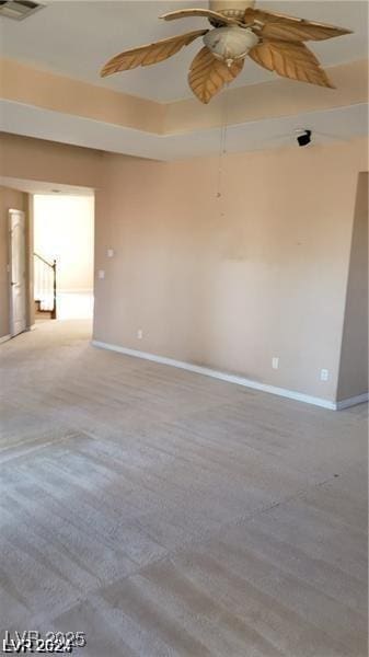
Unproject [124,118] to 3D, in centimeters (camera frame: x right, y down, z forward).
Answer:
(-53, -184, 447)

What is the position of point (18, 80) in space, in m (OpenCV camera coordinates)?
(-1.23, -1.83, 3.76)

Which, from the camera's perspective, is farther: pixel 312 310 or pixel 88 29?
pixel 312 310

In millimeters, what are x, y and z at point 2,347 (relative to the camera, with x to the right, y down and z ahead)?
(-2562, 270, 7180)

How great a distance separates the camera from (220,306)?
5.98 metres

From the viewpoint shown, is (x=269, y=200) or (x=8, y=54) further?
(x=269, y=200)

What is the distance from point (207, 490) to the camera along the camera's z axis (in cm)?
324

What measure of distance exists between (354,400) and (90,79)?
385 centimetres

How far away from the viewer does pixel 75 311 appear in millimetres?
10844

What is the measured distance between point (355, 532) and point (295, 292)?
2.86 meters

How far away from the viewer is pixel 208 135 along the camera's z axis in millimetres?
4793

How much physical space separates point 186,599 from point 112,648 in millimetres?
404

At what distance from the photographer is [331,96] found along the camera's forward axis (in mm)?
3744

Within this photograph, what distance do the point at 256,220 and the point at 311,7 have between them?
9.10ft

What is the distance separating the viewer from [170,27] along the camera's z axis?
10.1 ft

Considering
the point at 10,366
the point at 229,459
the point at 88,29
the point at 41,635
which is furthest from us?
the point at 10,366

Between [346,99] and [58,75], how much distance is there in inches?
86.3

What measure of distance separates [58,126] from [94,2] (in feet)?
5.62

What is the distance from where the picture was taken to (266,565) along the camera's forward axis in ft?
8.21

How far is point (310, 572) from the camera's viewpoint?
2461 millimetres

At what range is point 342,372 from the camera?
16.4ft

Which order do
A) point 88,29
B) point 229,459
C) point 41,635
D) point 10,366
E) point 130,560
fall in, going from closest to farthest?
point 41,635 < point 130,560 < point 88,29 < point 229,459 < point 10,366

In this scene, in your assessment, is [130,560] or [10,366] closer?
[130,560]
